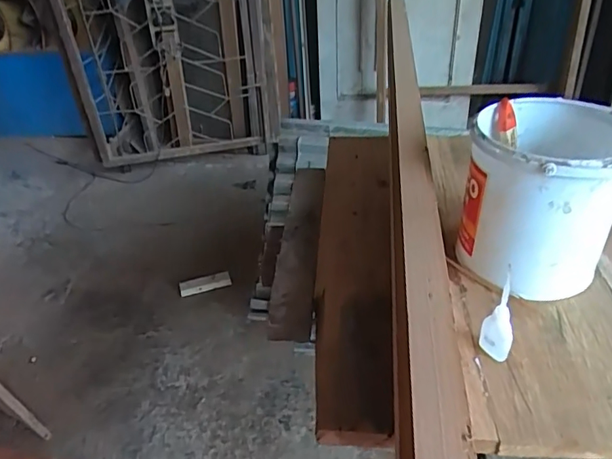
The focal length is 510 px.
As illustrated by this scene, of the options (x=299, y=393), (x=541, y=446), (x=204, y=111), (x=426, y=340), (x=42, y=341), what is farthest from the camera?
(x=204, y=111)

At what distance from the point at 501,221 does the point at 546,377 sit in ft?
0.596

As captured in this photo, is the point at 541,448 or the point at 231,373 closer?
the point at 541,448

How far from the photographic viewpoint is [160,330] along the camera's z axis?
1.840 m

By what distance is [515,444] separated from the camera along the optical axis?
0.479 metres

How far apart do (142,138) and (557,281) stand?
7.993 feet

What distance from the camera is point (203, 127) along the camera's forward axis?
2572 mm

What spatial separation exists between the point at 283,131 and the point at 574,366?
1581 mm

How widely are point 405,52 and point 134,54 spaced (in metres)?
1.623

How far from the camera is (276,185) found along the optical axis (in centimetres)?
192.8

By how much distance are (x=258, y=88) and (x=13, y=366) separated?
179.4cm

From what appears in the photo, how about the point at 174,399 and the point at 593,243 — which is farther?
the point at 174,399

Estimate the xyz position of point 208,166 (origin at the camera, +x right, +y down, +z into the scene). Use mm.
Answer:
(-530, -343, 2750)

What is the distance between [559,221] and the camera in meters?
0.570

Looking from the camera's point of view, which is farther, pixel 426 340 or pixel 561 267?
pixel 561 267

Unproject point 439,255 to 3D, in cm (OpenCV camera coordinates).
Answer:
(13.1, 2.5, 49.7)

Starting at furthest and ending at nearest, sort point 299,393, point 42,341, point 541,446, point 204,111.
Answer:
point 204,111 > point 42,341 > point 299,393 > point 541,446

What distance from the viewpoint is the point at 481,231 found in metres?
0.639

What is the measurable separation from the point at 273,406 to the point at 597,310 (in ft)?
3.671

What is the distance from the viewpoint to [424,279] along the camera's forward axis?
1.571 feet

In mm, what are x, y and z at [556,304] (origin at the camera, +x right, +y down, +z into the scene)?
(308, 92, 625)

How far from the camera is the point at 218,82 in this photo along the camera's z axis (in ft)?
7.772

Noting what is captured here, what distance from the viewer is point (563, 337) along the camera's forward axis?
0.579 metres
